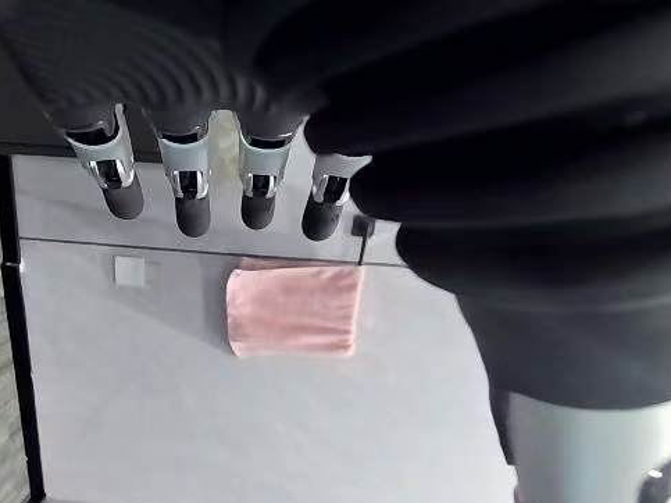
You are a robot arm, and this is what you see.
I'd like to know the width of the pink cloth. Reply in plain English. The span of the pink cloth from edge to edge is 375 mm.
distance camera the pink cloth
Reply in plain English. Measured from the camera, the pink cloth is 1189 mm away.
